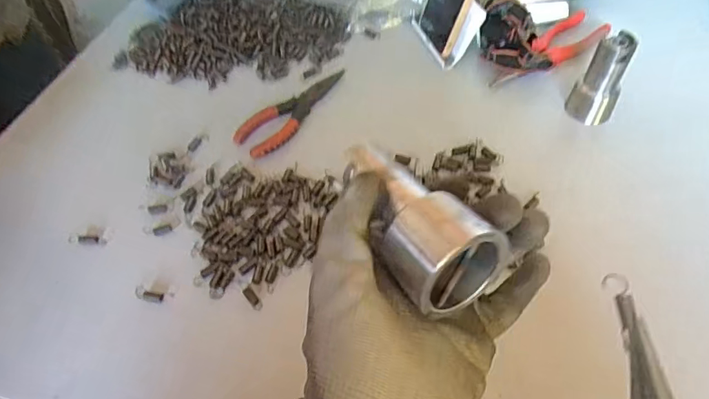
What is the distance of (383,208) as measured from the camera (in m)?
0.24

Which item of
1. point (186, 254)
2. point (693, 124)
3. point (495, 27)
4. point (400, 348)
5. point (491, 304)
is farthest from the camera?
point (495, 27)

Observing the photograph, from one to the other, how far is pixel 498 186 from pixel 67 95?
1.623ft

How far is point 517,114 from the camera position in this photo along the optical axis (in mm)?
587

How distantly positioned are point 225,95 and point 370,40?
0.643 feet

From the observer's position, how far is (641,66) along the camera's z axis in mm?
583

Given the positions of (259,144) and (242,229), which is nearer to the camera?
(242,229)

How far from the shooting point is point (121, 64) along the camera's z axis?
0.61 meters

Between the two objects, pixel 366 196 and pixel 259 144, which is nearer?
pixel 366 196

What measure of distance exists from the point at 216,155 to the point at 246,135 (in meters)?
0.04

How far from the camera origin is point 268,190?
0.51 meters

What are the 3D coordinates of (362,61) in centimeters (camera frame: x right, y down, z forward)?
(1.0, -16.9, 61.3)

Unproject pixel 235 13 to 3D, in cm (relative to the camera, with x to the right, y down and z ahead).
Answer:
(-15.5, -24.2, 64.7)

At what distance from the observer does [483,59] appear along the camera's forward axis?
0.61 m

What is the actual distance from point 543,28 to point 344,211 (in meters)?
0.52

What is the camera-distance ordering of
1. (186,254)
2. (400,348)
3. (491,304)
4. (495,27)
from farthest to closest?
1. (495,27)
2. (186,254)
3. (491,304)
4. (400,348)

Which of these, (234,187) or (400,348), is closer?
(400,348)

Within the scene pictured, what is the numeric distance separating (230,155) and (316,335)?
0.36 m

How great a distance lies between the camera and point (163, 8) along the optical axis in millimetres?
655

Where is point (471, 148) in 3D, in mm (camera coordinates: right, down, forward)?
(124, -54, 529)

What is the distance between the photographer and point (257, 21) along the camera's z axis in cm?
64.0

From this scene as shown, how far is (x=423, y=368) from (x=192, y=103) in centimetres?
46.3

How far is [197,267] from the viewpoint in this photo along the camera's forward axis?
45.7 centimetres
